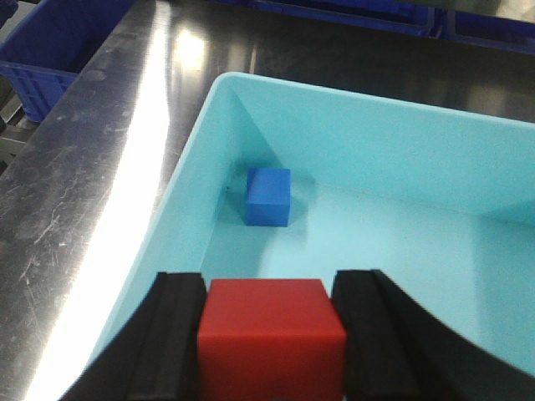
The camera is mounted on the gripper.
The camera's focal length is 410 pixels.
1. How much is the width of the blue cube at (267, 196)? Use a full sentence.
The width across the blue cube at (267, 196) works out to 3.6 cm.
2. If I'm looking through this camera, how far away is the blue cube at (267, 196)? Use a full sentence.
Seen from the camera, the blue cube at (267, 196) lies at a depth of 32.0 cm.
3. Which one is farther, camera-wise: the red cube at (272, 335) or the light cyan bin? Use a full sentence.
Of the red cube at (272, 335) and the light cyan bin, the one sitting further away is the light cyan bin.
